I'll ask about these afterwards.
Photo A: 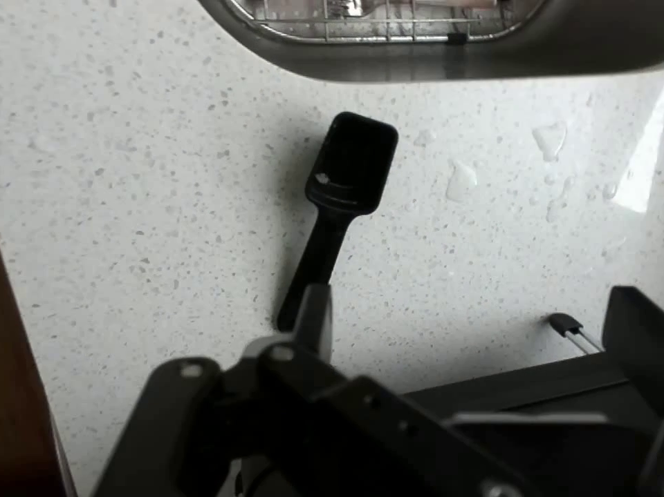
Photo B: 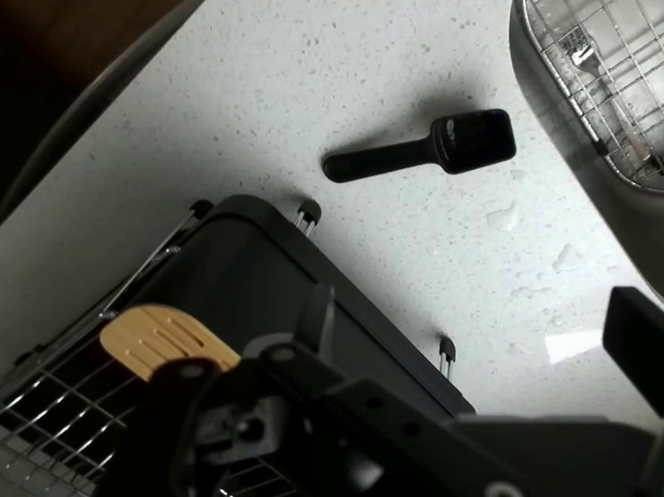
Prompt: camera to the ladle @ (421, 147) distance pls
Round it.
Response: about 37 cm

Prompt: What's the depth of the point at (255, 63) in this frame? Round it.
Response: about 38 cm

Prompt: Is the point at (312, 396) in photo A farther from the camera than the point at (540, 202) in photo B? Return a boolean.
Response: false

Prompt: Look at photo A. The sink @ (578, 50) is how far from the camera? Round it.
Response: about 44 cm

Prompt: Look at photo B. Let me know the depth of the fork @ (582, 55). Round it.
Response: about 53 cm

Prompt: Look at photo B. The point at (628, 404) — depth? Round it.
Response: about 49 cm

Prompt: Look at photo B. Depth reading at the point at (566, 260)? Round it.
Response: about 42 cm

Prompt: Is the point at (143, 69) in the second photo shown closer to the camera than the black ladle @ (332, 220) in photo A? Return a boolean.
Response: false

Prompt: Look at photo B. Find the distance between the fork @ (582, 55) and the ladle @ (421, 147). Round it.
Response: about 30 cm

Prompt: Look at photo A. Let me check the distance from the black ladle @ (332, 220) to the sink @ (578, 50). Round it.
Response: about 31 cm

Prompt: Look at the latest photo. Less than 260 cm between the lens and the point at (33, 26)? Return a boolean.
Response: true

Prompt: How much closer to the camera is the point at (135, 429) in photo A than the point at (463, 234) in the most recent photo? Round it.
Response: 33 cm

